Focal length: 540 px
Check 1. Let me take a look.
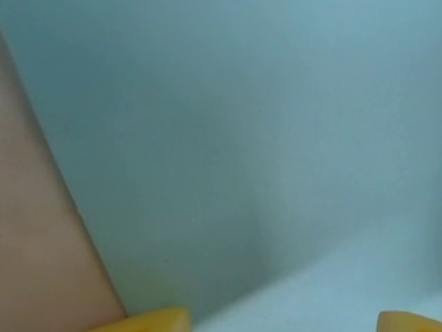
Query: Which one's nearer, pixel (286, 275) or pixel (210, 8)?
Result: pixel (210, 8)
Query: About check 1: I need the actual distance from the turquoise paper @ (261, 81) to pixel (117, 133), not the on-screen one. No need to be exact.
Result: 3 cm
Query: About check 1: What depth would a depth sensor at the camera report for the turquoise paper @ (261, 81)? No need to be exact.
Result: 9 cm
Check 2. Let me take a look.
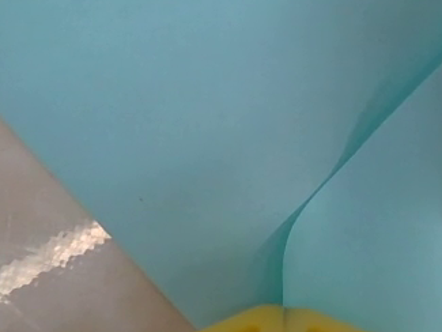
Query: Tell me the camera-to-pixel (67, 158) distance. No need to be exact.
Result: 10 cm
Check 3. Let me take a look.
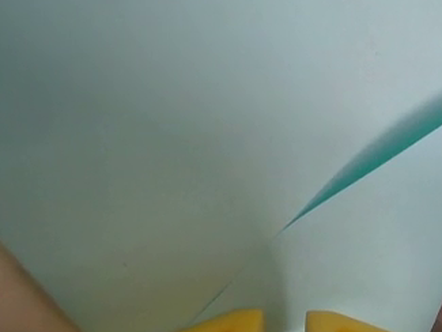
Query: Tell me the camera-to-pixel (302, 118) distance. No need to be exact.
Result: 9 cm
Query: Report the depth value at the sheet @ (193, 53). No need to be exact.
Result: 7 cm
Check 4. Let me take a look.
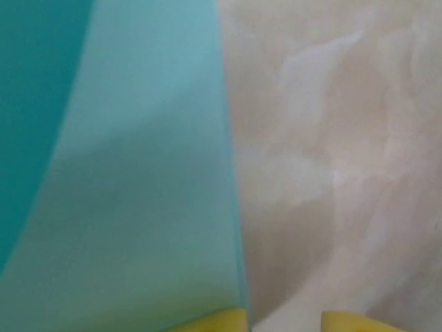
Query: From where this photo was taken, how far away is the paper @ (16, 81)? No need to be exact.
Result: 6 cm
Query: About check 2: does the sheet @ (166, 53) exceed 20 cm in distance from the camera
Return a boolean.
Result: false
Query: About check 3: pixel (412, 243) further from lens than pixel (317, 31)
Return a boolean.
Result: true
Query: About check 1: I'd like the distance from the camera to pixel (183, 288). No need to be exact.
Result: 10 cm
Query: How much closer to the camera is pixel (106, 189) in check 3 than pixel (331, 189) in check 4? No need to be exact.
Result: 4 cm
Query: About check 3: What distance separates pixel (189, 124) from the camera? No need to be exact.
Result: 7 cm
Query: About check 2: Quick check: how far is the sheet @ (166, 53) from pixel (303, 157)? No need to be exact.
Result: 3 cm
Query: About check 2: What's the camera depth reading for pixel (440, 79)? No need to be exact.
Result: 10 cm
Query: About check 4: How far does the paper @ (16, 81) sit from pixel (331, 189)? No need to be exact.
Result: 6 cm
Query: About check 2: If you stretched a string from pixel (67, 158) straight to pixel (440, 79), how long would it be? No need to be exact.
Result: 7 cm
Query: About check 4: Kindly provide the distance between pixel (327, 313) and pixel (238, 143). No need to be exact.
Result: 3 cm
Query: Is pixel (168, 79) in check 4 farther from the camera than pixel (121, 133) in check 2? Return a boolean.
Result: false
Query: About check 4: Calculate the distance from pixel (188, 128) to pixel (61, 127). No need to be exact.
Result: 2 cm
